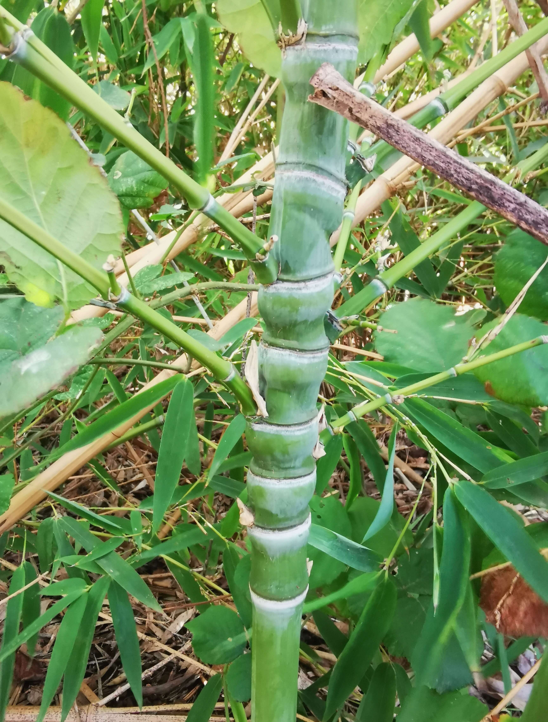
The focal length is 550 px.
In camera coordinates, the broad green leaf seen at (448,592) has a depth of 42.0 centimetres.
